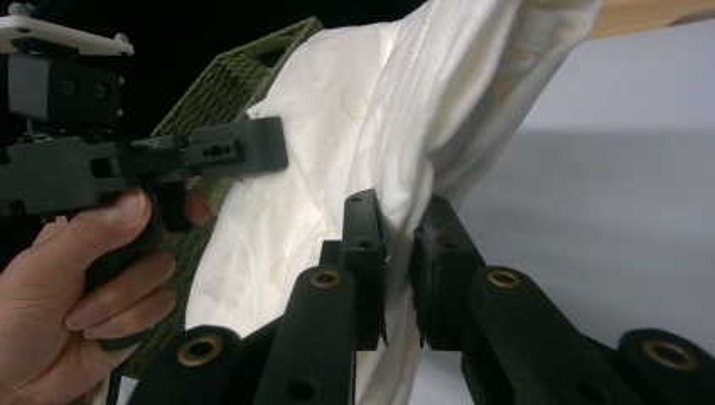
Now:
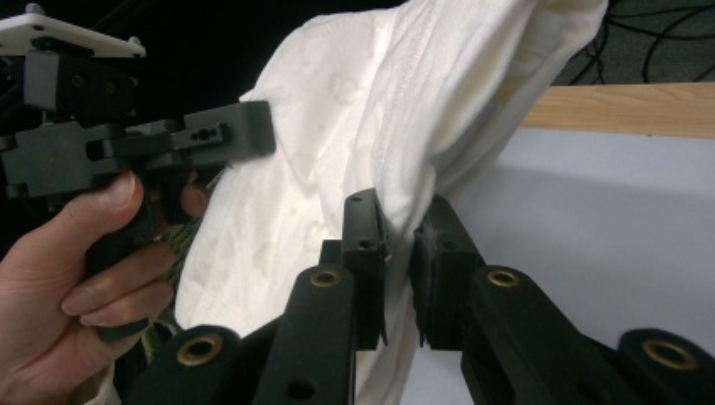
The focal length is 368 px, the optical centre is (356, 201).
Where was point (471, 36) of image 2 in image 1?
moved
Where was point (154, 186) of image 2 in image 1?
moved
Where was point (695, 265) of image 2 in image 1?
[514, 149]
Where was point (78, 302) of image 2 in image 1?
moved
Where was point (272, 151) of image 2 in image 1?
moved
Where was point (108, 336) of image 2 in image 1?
moved
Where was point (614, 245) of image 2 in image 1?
hidden
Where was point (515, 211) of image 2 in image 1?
hidden
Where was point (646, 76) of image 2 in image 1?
hidden
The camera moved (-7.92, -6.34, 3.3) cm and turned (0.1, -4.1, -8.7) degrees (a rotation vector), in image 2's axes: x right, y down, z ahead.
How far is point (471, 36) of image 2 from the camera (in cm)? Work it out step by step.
Same point in image 1: it moved, so can't triangulate
Depth by eye ≈ 7.7 cm
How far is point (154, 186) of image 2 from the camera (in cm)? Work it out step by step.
Same point in image 1: it moved, so can't triangulate
Depth by eye ≈ 18.4 cm
